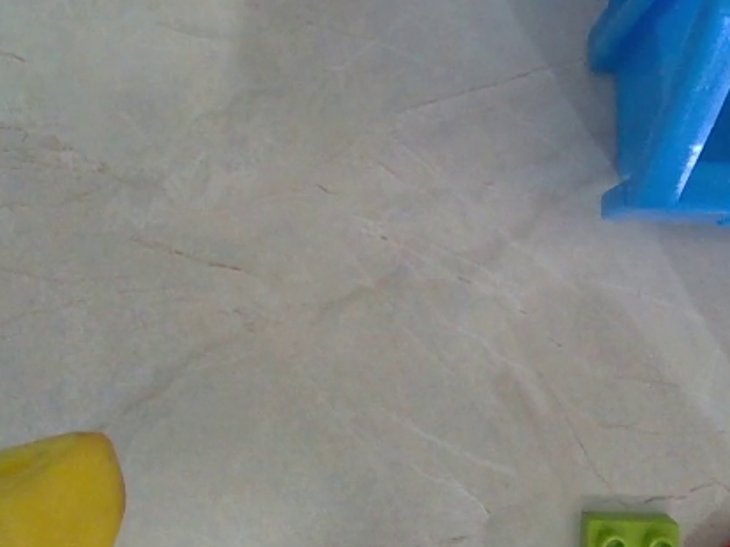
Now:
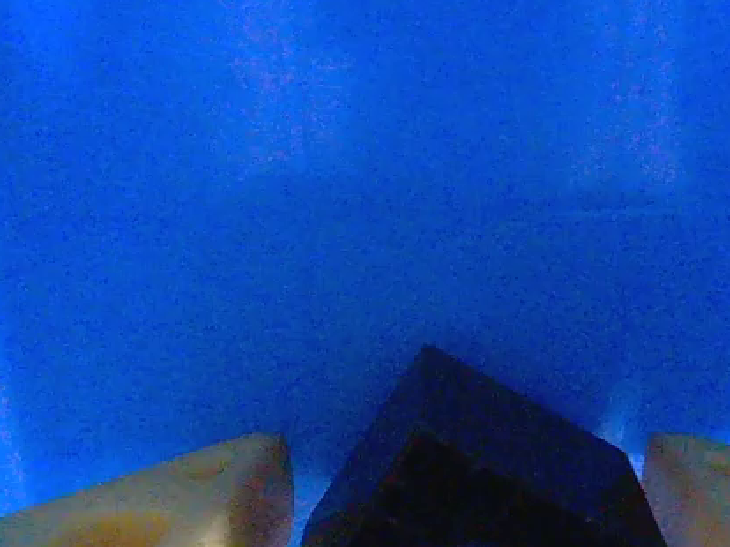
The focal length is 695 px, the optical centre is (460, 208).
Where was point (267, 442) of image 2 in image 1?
on the gripper
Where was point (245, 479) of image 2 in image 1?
on the gripper
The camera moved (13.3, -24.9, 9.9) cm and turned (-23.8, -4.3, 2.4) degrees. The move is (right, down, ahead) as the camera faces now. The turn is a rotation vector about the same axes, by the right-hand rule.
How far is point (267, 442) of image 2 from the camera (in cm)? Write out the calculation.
Same point in image 1: it moves with the camera, so can't triangulate
Depth ≈ 8.5 cm
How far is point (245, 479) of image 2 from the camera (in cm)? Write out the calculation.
Same point in image 1: it moves with the camera, so can't triangulate
Depth ≈ 7.6 cm
